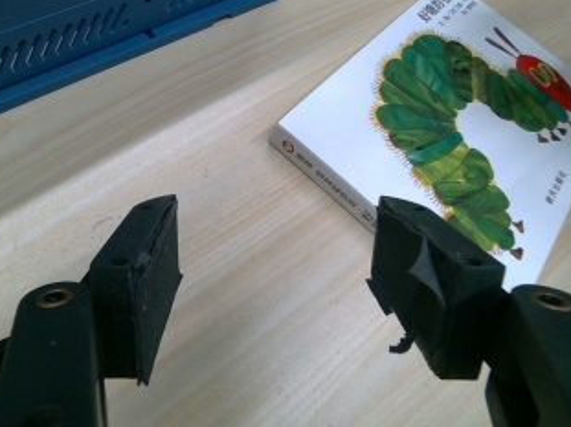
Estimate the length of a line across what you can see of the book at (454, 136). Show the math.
True size ≈ 13.0 cm
Endpoints: (350, 58), (564, 220)
Size in pixels = √((564 − 350)² + (220 − 58)²) = 268 px
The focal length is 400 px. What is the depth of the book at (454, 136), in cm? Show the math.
Distance from the camera = focal length × true size / size in pixels = 400 × 13.0 / 268 = 19.4 cm
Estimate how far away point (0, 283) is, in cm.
14.2
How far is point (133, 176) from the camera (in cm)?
16.9
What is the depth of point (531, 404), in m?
0.063
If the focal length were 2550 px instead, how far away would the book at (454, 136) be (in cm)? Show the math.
Distance from the camera = focal length × true size / size in pixels = 2550 × 13.0 / 268 = 123.7 cm
